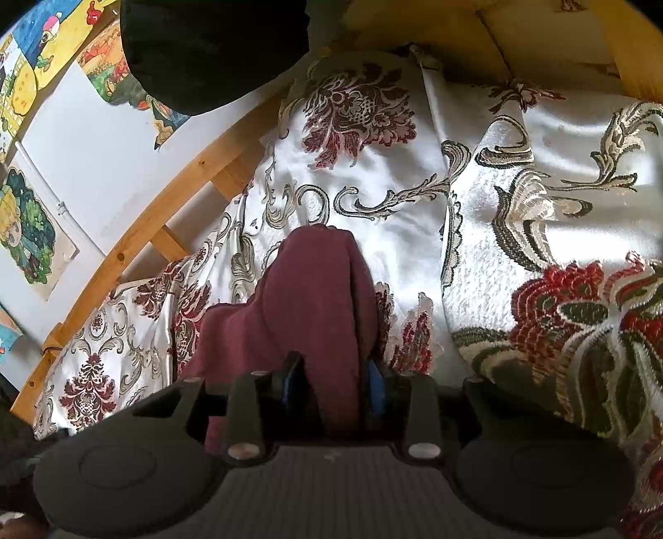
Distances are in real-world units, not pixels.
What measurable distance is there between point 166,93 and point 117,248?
16.10 inches

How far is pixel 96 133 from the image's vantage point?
1.541 ft

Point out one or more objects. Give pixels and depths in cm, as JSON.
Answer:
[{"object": "dark garment", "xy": [215, 49], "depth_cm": 23.2}, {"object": "bedspread", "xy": [393, 233], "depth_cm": 19.8}, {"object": "maroon cloth", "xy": [314, 297], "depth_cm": 14.7}]

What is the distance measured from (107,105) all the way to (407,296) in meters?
0.74

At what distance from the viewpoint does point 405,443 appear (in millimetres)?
60

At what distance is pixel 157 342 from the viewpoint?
1.324 ft

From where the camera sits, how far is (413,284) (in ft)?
0.48

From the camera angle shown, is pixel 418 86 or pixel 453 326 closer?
pixel 453 326

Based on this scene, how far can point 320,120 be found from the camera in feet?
1.04

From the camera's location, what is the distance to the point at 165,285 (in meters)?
0.55

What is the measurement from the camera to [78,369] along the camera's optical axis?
468mm

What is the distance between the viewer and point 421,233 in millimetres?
179

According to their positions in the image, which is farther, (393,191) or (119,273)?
(119,273)

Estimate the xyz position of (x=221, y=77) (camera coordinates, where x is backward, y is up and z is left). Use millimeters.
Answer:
(-270, 238, 129)

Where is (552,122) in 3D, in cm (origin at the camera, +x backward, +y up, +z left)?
(-12.7, 9.8, -12.7)

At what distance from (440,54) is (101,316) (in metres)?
0.78

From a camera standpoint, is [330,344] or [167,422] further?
[330,344]

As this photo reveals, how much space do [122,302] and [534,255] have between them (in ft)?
2.36
